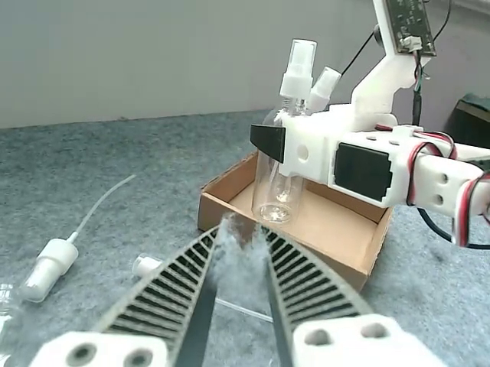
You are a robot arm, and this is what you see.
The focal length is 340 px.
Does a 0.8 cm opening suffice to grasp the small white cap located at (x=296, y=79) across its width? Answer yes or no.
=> no
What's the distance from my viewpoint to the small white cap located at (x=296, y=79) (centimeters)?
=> 25.6 cm
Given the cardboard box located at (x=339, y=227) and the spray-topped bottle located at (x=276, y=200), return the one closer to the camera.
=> the spray-topped bottle
